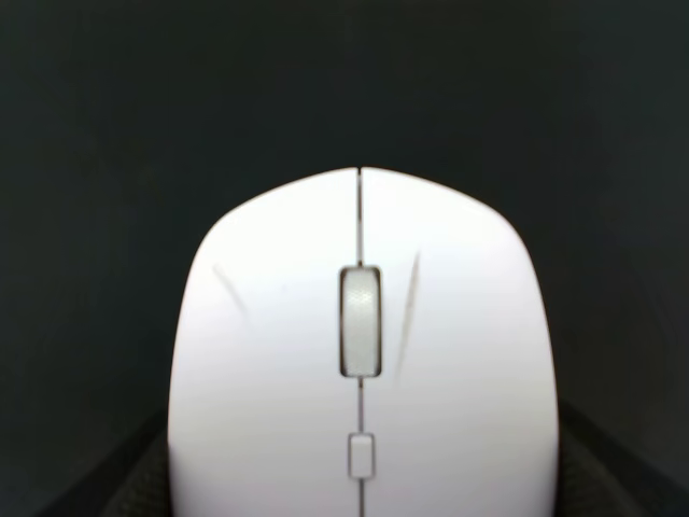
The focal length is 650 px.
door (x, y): Door not visible.
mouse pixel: <360, 354>
